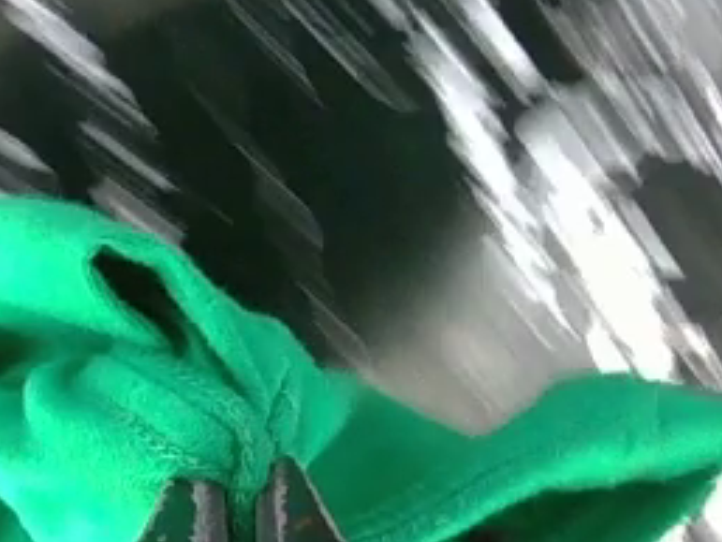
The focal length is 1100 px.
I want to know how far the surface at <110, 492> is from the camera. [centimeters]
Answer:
15
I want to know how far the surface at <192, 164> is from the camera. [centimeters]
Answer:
33
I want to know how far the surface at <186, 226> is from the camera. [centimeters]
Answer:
34
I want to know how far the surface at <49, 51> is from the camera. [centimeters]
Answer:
33
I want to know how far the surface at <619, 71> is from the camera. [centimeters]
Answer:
31
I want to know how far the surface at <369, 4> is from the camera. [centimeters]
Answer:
31
